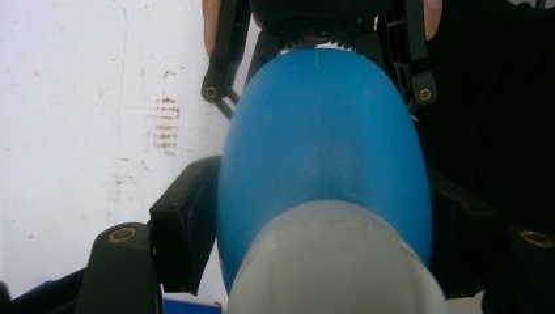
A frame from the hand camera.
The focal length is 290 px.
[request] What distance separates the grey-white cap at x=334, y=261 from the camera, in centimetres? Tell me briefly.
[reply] The grey-white cap at x=334, y=261 appears at a camera distance of 5.2 centimetres.
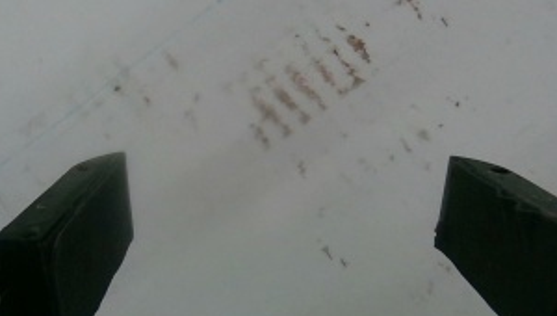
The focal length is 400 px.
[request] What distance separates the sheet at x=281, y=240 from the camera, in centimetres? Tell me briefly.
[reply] The sheet at x=281, y=240 appears at a camera distance of 21.0 centimetres.
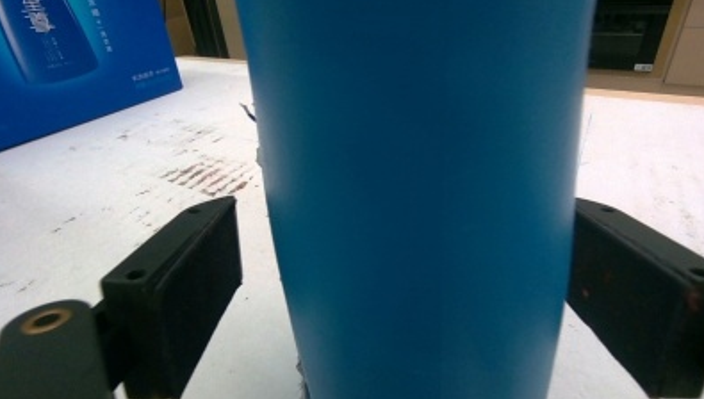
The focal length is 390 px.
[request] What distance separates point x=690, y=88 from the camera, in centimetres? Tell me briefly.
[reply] Point x=690, y=88 appears at a camera distance of 182.9 centimetres.
